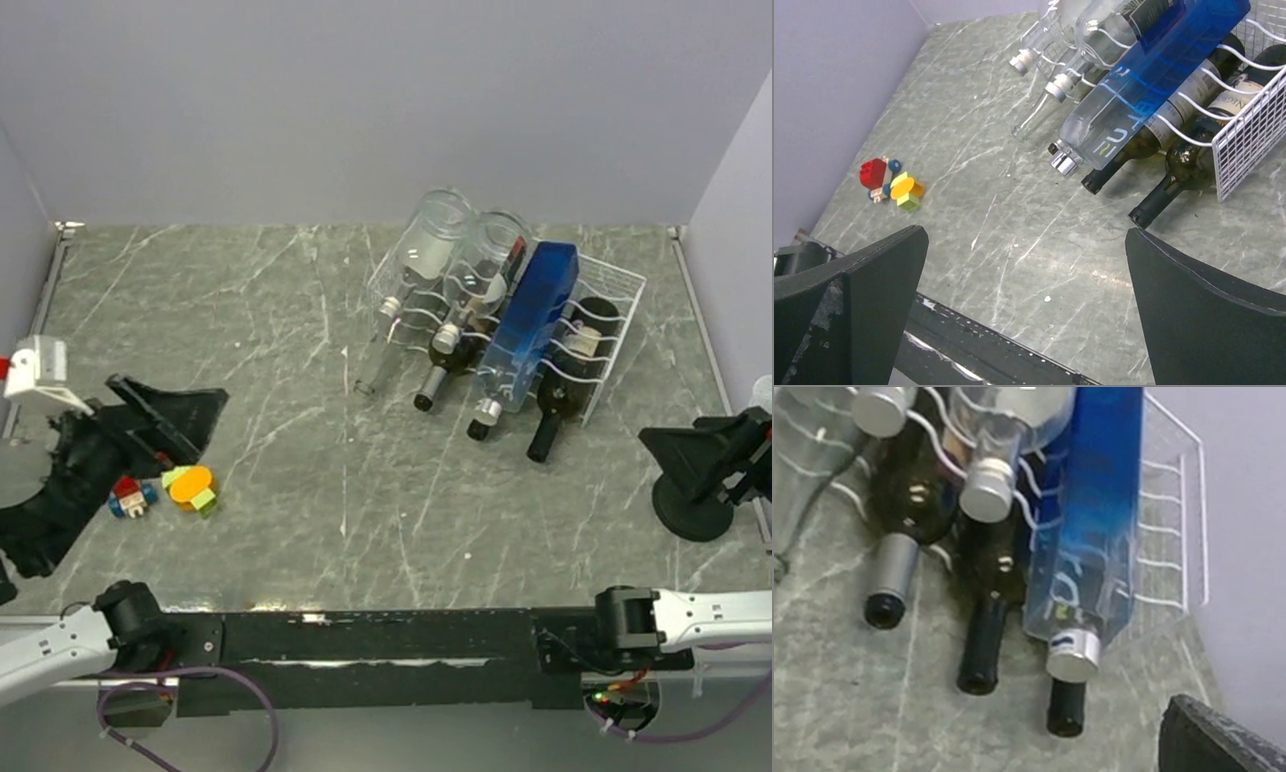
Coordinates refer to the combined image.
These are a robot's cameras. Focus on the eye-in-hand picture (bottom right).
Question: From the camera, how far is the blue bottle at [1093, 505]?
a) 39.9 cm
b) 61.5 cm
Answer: b)

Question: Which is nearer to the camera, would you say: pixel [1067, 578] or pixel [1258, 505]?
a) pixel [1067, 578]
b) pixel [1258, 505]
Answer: a)

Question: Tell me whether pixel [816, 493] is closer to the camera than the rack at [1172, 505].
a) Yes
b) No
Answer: a)

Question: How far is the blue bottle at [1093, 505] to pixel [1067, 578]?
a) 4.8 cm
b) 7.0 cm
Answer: b)

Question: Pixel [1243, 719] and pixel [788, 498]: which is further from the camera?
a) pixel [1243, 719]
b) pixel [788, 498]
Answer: a)

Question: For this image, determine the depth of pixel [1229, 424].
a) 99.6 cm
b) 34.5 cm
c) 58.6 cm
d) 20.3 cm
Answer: a)

